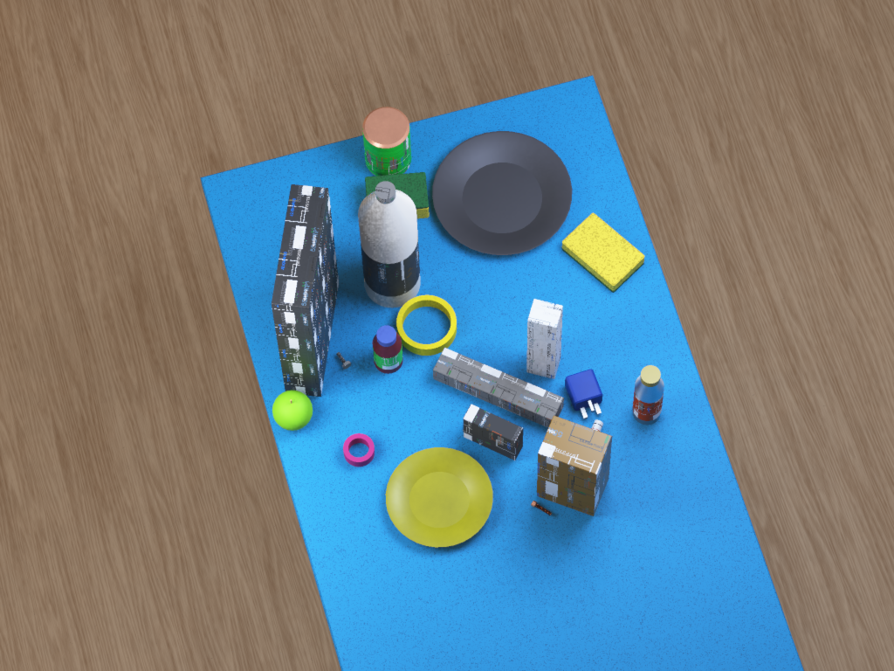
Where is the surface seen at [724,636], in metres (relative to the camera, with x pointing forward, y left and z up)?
(4.567, -0.411, -0.446)

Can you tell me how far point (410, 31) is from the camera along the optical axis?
581.7cm

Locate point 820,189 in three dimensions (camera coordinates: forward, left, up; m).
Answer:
(5.661, -0.686, 0.269)

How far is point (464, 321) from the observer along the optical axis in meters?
4.79

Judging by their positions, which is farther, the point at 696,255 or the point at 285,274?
the point at 696,255

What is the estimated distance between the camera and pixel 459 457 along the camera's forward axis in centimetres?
468.1

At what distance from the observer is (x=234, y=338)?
5554 millimetres

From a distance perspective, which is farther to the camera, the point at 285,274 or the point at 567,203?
the point at 567,203

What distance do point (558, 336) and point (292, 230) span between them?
1.460ft

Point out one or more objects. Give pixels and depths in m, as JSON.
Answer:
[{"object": "bottle", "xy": [648, 396], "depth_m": 4.621}, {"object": "box", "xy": [574, 466], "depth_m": 4.506}]

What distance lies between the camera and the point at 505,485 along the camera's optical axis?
4.67 metres

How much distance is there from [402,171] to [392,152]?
0.08 metres

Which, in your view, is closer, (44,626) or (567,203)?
(567,203)

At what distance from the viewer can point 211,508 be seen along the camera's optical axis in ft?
17.77

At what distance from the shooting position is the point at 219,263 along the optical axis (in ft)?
18.43

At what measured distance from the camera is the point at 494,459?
469.4cm

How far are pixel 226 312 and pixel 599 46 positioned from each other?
878 millimetres

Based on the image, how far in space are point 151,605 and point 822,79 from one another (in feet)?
5.24
